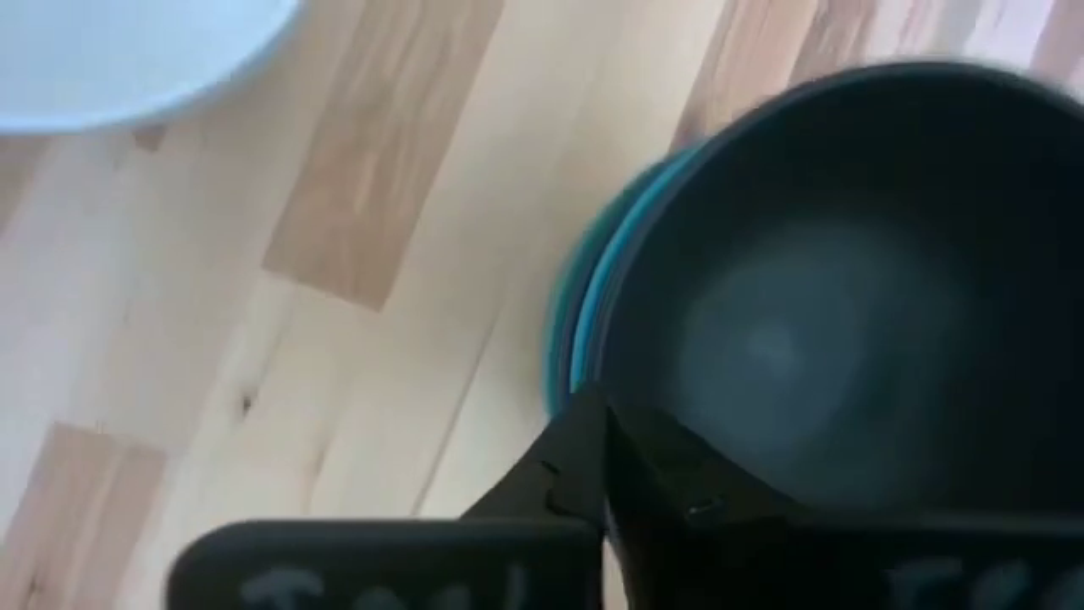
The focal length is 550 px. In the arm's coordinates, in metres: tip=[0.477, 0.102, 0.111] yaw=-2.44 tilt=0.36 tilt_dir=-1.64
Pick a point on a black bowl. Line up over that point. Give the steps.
Black bowl: pixel (832, 305)
Where the gripper would land: (495, 322)
Gap right in the picture: about 0.088 m
Gap up in the picture: about 0.013 m
Picture right, in the arm's axes = (cos(yaw), sin(yaw)) = (cos(-2.44), sin(-2.44)) = (-0.764, -0.645)
Picture up, in the arm's axes = (-sin(yaw), cos(yaw)) = (0.645, -0.764)
Move = gap right * picture right + gap up * picture up = 0.088 * (-0.764, -0.645) + 0.013 * (0.645, -0.764) = (-0.059, -0.067) m
New position = tip + move = (0.477, 0.102) + (-0.059, -0.067) = (0.418, 0.035) m
Length of the move = sqrt((-0.059)^2 + (-0.067)^2) = 0.089 m
Lined up before moving (within 0.02 m)? 0.089 >= 0.02, so no
